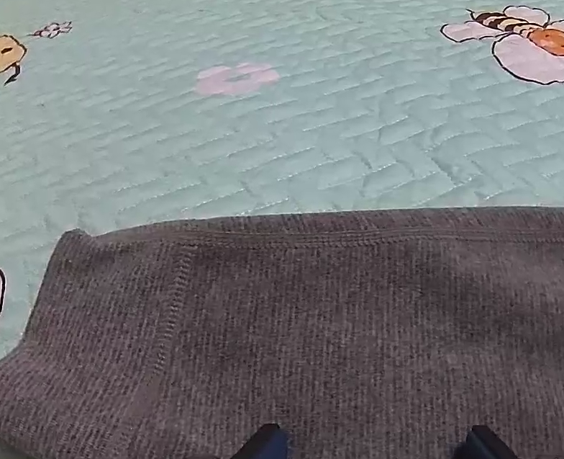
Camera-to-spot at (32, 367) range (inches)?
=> 5.9 inches
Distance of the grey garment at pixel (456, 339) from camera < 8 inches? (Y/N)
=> Y
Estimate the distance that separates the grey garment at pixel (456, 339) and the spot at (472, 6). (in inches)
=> 14.3 inches
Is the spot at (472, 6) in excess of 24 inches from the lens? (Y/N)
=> N
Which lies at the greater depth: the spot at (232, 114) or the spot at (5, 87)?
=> the spot at (5, 87)
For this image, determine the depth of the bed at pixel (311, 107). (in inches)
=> 11.5 inches
